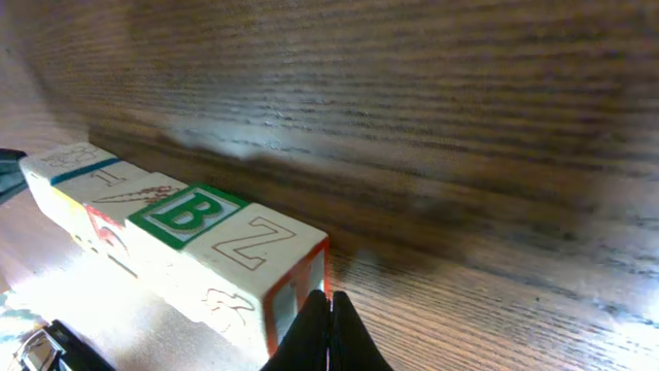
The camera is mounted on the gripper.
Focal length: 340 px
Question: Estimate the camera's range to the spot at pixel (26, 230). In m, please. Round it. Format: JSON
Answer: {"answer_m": 0.37}

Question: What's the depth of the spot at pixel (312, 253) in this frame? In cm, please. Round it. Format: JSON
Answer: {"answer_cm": 10}

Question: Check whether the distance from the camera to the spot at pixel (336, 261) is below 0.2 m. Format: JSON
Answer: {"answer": true}

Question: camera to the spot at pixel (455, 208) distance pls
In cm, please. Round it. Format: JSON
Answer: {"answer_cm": 7}

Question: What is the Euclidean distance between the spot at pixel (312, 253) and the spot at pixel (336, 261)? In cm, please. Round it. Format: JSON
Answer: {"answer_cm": 1}

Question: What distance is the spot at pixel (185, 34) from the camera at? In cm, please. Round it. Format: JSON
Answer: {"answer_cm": 10}

